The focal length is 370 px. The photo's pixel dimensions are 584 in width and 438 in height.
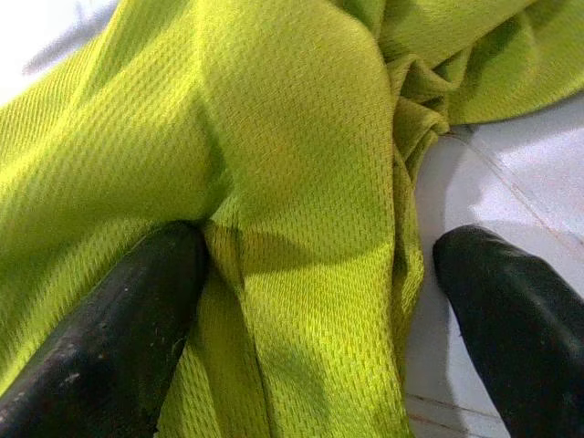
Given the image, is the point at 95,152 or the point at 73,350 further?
the point at 95,152

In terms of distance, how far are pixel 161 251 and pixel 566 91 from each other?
112 mm

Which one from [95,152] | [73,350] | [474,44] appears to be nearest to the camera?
[73,350]

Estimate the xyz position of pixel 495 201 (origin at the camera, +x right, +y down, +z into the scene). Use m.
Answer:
(0.057, -0.005, 0.104)

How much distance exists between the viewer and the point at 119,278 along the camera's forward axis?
6.8 centimetres

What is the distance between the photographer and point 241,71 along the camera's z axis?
0.076 meters

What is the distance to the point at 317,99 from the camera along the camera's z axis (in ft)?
0.258

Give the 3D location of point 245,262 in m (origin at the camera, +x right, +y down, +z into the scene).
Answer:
(-0.013, 0.011, 0.092)

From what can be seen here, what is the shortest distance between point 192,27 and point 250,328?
71 mm

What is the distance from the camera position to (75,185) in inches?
3.02

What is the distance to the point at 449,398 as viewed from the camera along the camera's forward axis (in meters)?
0.088

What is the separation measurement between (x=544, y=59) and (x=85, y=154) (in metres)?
0.119

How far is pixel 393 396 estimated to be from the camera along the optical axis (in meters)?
0.070

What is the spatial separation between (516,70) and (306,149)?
0.067m

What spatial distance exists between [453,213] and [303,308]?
0.170 feet

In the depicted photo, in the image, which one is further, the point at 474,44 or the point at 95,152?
the point at 474,44

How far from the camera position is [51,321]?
0.085 m

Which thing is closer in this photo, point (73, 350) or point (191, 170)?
point (73, 350)

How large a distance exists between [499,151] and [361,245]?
0.056 meters

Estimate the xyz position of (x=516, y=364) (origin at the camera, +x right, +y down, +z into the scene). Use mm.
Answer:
(40, 27, 67)

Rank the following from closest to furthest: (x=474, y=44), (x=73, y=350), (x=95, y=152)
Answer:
(x=73, y=350)
(x=95, y=152)
(x=474, y=44)

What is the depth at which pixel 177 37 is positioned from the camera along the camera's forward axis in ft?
0.268

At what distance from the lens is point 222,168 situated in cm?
8.4
